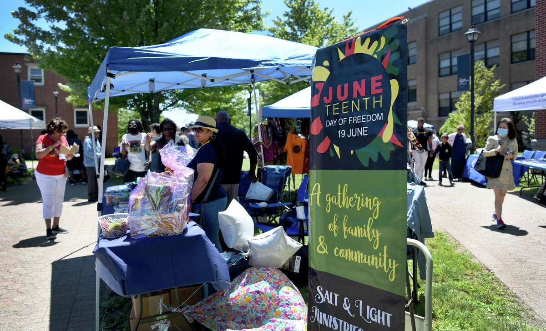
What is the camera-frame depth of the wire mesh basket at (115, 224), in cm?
325.8
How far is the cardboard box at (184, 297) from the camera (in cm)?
373.4
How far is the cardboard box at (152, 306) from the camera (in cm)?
350.0
